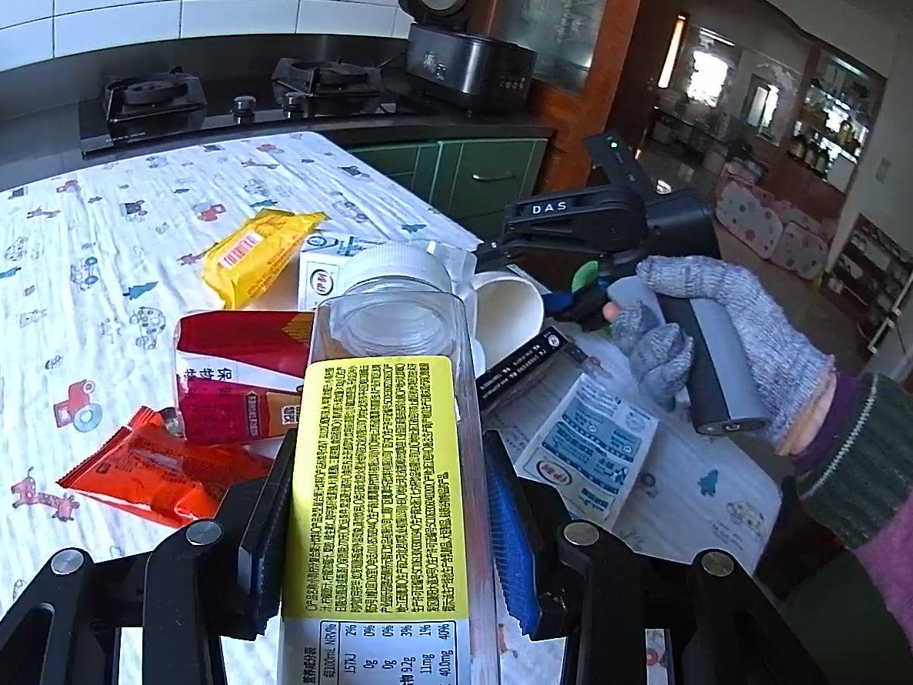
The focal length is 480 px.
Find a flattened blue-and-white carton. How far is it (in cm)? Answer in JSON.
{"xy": [591, 448], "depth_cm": 24.7}
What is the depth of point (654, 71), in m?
1.053
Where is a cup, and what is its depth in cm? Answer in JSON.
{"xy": [505, 302], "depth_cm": 31.8}
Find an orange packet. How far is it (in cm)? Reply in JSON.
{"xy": [159, 464], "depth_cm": 19.6}
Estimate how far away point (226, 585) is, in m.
0.068
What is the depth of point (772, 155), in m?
3.480
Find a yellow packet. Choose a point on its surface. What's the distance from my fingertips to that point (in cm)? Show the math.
Where the fingertips would meet: at (393, 445), depth ≈ 13.1 cm
Yellow packet: at (258, 255), depth ≈ 32.1 cm
Ahead = object depth - fingertip depth = 32.1 - 13.1 = 19.0 cm
Right of the fingertips ≈ -9.4 cm
Down from the fingertips ≈ -8.1 cm
Straight-line distance = √(ahead² + right² + down²) = √(19.0² + (-9.4)² + (-8.1)²) = 22.7 cm
